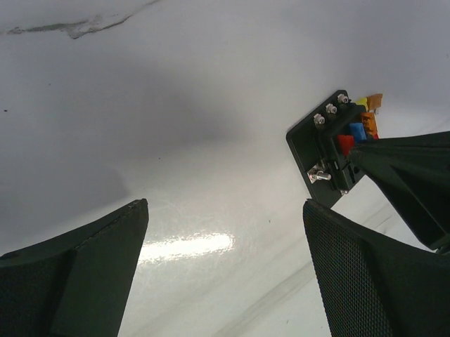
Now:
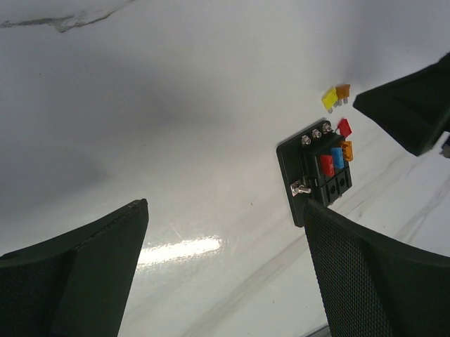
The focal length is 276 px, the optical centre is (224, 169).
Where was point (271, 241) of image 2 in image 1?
[288, 259]
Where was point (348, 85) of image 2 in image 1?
[380, 94]
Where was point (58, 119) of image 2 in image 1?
[67, 131]
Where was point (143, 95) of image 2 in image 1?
[158, 105]
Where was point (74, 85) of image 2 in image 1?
[85, 95]
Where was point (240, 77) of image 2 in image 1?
[264, 86]
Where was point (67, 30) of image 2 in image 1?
[80, 36]
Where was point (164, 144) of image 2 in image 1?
[180, 158]
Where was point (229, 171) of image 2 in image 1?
[247, 186]
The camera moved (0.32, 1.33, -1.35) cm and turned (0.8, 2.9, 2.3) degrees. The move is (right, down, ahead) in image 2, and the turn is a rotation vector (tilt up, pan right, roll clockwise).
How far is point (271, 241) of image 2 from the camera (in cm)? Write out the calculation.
Match in image 1: (288, 259)
Lens distortion: small
Corrected for the turn = (288, 259) rotated by (-0.8, -2.9, -2.3) degrees = (277, 260)
Disparity in y = 260 − 241 = 19 px
Pixels from centre = 260 − 169 = 91 px
Depth = (focal length × move down − pixels from centre × move ahead) / disparity = (276 × 1.33 − 91 × (-1.35)) / 19 = (367.08 − (-122.85)) / 19 = 489.93 / 19 = 25.8 cm
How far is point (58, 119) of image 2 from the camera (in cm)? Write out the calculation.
Match in image 1: (67, 131)
Lens distortion: small
Corrected for the turn = (67, 131) rotated by (-0.8, -2.9, -2.3) degrees = (47, 141)
Disparity in y = 141 − 119 = 22 px
Pixels from centre = 141 − 169 = -28 px
Depth = (focal length × move down − pixels from centre × move ahead) / disparity = (276 × 1.33 − (-28) × (-1.35)) / 22 = (367.08 − 37.8) / 22 = 329.28 / 22 = 15.0 cm
